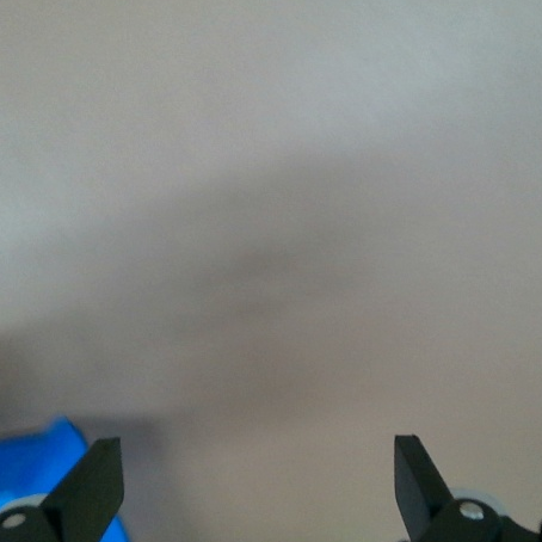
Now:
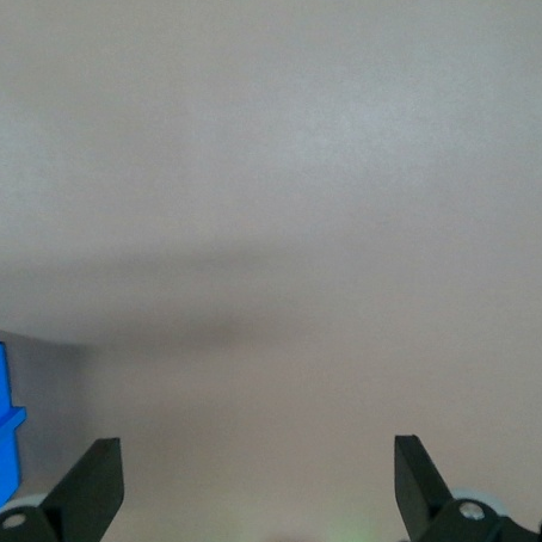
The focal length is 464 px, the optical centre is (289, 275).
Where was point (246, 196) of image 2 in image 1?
[275, 232]
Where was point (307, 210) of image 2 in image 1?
[346, 231]
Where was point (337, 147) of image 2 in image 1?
[365, 153]
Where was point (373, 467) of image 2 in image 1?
[480, 482]
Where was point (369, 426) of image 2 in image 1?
[467, 443]
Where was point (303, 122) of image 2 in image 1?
[319, 134]
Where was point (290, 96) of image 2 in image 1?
[297, 108]
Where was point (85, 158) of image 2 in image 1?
[98, 232]
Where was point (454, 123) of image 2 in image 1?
[503, 87]
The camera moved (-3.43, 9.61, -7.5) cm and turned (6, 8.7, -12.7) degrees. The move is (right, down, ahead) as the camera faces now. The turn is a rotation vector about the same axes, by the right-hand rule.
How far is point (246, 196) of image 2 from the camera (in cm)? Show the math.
Match in image 1: (275, 232)
Lens distortion: small
With the camera's turn undone = (275, 232) rotated by (-6, -8.7, 12.7) degrees = (209, 270)
Disparity in y = 270 − 196 = 74 px
Pixels from centre = 270 − 275 = -5 px
Depth = (focal length × move down − pixels from centre × move ahead) / disparity = (464 × 9.61 − (-5) × (-7.5)) / 74 = (4459.04 − 37.5) / 74 = 4421.54 / 74 = 59.8 cm
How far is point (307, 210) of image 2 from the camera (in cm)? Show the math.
Match in image 1: (346, 231)
Lens distortion: small
With the camera's turn undone = (346, 231) rotated by (-6, -8.7, 12.7) degrees = (279, 285)
Disparity in y = 285 − 210 = 75 px
Pixels from centre = 285 − 275 = 10 px
Depth = (focal length × move down − pixels from centre × move ahead) / disparity = (464 × 9.61 − 10 × (-7.5)) / 75 = (4459.04 − (-75)) / 75 = 4534.04 / 75 = 60.5 cm
